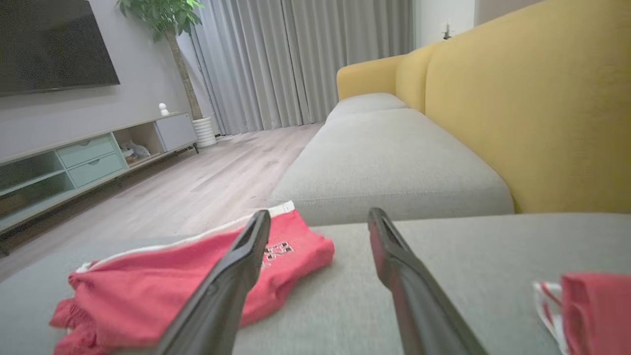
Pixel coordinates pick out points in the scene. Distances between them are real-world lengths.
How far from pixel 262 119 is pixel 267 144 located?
112.5 cm

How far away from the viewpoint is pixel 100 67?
2.079m

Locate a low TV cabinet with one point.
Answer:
(94,153)

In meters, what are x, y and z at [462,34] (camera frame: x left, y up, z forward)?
(-0.574, 0.639, 0.927)

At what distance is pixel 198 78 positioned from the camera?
3545 millimetres

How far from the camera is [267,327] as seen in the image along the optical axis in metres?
0.216

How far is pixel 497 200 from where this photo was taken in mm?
488

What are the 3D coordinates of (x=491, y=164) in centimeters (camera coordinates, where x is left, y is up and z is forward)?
(-44.7, 8.4, 61.1)

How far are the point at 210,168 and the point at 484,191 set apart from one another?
7.141ft

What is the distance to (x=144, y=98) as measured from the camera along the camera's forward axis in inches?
102.61

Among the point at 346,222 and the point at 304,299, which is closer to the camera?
the point at 304,299

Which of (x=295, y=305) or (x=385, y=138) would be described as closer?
(x=295, y=305)

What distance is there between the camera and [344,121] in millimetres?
1222

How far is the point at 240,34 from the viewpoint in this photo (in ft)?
10.694

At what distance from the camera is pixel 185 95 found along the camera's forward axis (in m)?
3.184

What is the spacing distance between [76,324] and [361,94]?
2802 mm

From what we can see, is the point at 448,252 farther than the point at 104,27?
No

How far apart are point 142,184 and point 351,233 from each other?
241.2 cm
